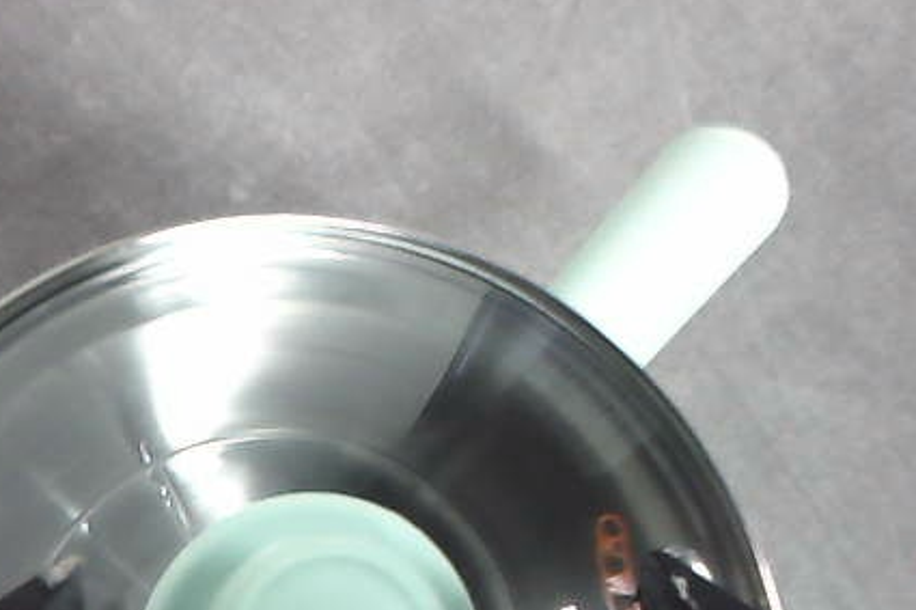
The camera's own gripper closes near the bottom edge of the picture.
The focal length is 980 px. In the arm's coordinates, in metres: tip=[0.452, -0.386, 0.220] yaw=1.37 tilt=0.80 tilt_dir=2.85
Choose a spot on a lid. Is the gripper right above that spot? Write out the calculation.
Lid: pixel (201, 371)
Spot straight below the gripper: (368, 593)
Offset right in the picture ≈ -0.028 m
Offset up in the picture ≈ 0.051 m
Picture right, in the arm's axes = (cos(yaw), sin(yaw)) = (cos(1.37), sin(1.37)) = (0.199, 0.980)
Picture up, in the arm's axes = (-sin(yaw), cos(yaw)) = (-0.980, 0.199)
Move = offset right · picture right + offset up · picture up = -0.028 · (0.199, 0.980) + 0.051 · (-0.980, 0.199) = (-0.056, -0.017) m
New position = tip + move = (0.452, -0.386) + (-0.056, -0.017) = (0.396, -0.403) m
Distance to move = √((-0.056)² + (-0.017)²) = 0.059 m
Lined up (within 0.02 m)? 0.059 ≥ 0.02, so no
